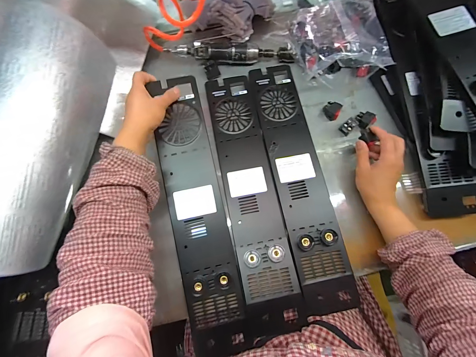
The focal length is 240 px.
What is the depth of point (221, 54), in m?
0.517
